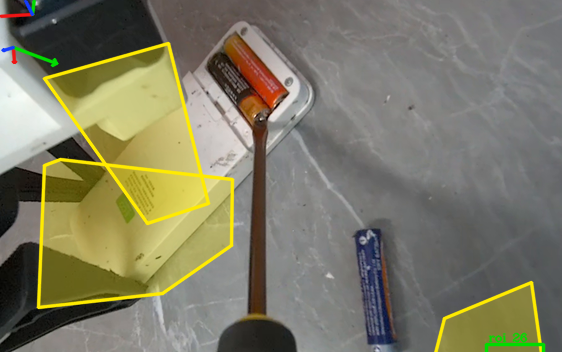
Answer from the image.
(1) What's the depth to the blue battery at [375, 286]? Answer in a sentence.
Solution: Looking through the camera, the blue battery at [375, 286] is about 0.152 metres away.
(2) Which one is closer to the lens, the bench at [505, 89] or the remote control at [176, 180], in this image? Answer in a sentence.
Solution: Between the bench at [505, 89] and the remote control at [176, 180], the one more in the foreground is the bench.
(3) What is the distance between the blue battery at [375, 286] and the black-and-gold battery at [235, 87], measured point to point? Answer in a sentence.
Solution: In the real scene, the blue battery at [375, 286] and the black-and-gold battery at [235, 87] are separated by 0.101 metres, point to point.
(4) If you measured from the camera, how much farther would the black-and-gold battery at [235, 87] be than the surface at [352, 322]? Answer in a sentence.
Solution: With the surface at [352, 322] set to zero depth, the black-and-gold battery at [235, 87] sits at 0.031 metres.
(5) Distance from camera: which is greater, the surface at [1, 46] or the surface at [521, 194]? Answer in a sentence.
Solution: In terms of distance to the camera, between the surface at [1, 46] and the surface at [521, 194] the larger belongs to the surface at [521, 194].
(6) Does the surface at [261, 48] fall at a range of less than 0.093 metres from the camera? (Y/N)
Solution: N.
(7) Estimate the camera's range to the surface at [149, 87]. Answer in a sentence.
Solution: The camera sees the surface at [149, 87] at a depth of 0.121 metres.
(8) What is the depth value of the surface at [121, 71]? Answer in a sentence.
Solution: The surface at [121, 71] appears at a camera distance of 0.114 metres.
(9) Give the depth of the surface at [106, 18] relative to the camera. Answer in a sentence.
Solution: The picture puts the surface at [106, 18] at a depth of 0.100 metres.
